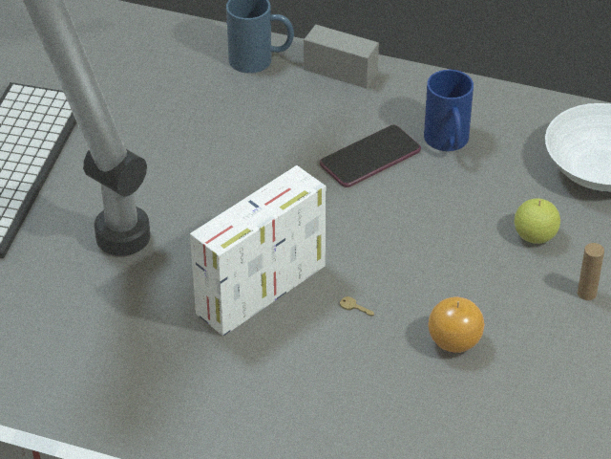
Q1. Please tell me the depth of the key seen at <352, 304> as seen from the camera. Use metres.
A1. It's about 2.20 m away.

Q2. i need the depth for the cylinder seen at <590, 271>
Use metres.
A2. Roughly 2.17 m from the viewpoint.

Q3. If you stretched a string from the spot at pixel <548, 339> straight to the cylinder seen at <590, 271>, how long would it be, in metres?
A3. It's about 0.11 m.

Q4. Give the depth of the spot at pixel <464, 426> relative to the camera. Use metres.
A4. Its depth is about 2.06 m.

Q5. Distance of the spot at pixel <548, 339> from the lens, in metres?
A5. About 2.16 m from the camera.

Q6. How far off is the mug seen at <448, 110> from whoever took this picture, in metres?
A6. 2.38 m from the camera.

